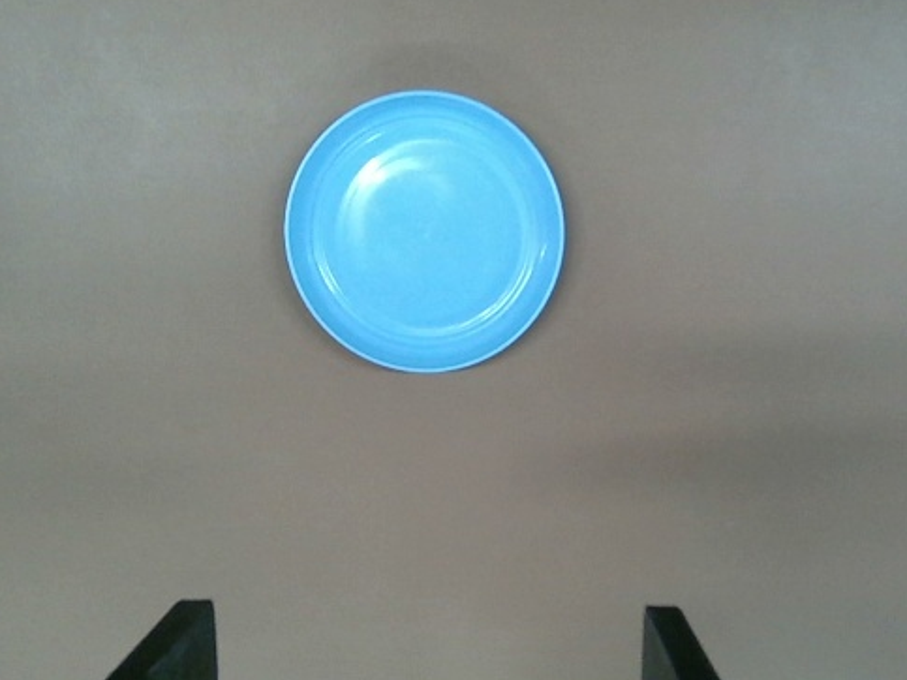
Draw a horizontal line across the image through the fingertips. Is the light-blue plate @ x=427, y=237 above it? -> yes
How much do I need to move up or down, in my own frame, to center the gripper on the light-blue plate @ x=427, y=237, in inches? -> up 4.0 in
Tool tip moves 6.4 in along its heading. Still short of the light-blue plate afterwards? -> yes
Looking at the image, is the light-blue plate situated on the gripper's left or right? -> left
